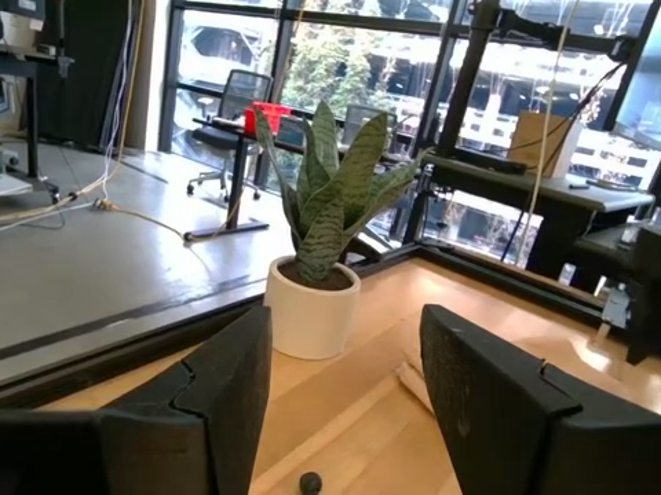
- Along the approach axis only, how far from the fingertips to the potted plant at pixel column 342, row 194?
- 0.307 metres
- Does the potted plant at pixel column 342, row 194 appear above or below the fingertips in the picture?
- above
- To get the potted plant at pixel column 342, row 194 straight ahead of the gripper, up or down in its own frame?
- down
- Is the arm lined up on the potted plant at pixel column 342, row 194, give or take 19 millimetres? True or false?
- false
